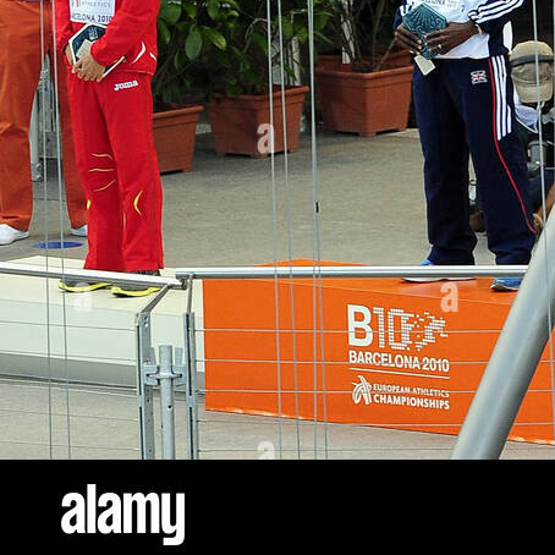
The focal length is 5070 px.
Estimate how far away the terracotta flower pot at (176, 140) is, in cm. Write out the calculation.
Endpoints: (177, 108), (177, 174)
Real size ≈ 30.6 cm
Apparent size = 174 - 108 = 66 px
Distance from the camera = focal length · real size / apparent size = 5070 · 30.6 / 66 = 2350.6 cm
